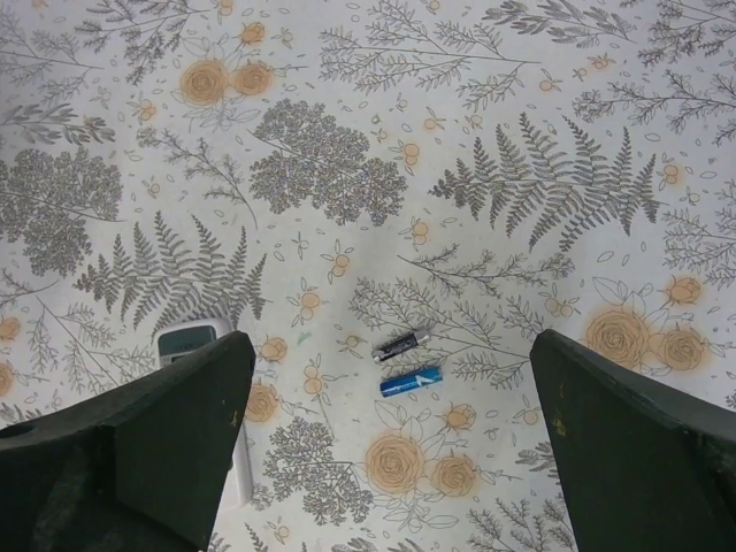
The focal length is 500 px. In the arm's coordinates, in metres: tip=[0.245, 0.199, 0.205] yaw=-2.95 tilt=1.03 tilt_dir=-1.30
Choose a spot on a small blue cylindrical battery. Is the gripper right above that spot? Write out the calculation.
Small blue cylindrical battery: at (421, 378)
Where the gripper would land: (434, 351)
Error right in the picture ~ -0.008 m
Error up in the picture ~ -0.019 m
Picture right, in the arm's axes = (cos(yaw), sin(yaw)) = (cos(-2.95), sin(-2.95)) = (-0.982, -0.190)
Picture up, in the arm's axes = (-sin(yaw), cos(yaw)) = (0.190, -0.982)
Move = error right * picture right + error up * picture up = -0.008 * (-0.982, -0.190) + (-0.019) * (0.190, -0.982) = (0.004, 0.020) m
Target = tip + move = (0.245, 0.199) + (0.004, 0.020) = (0.249, 0.219) m
Length of the move = sqrt(0.004**2 + 0.020**2) = 0.02040 m
Lined up (within 0.02 m)? 0.02040 >= 0.02, so no
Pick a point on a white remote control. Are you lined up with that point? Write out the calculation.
White remote control: at (181, 338)
Where the gripper would land: (434, 351)
Error right in the picture ~ -0.177 m
Error up in the picture ~ 0.010 m
Picture right, in the arm's axes = (cos(yaw), sin(yaw)) = (cos(-2.95), sin(-2.95)) = (-0.982, -0.190)
Picture up, in the arm's axes = (-sin(yaw), cos(yaw)) = (0.190, -0.982)
Move = error right * picture right + error up * picture up = -0.177 * (-0.982, -0.190) + 0.010 * (0.190, -0.982) = (0.176, 0.024) m
Target = tip + move = (0.245, 0.199) + (0.176, 0.024) = (0.421, 0.223) m
Length of the move = sqrt(0.176**2 + 0.024**2) = 0.178 m
Lined up (within 0.02 m)? 0.178 >= 0.02, so no
